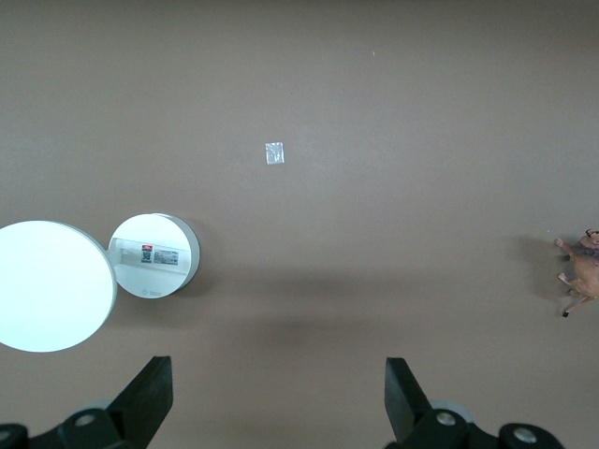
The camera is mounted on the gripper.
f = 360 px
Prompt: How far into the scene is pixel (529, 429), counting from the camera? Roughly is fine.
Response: 0.10 m.

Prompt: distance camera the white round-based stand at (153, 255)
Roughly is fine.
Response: 0.50 m.

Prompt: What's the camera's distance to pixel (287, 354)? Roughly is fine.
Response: 0.53 m.

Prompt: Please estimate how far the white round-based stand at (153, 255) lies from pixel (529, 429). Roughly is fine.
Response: 0.48 m.

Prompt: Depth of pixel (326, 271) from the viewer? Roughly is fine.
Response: 0.52 m.

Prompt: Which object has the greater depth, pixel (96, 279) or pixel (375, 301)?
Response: Pixel (375, 301).

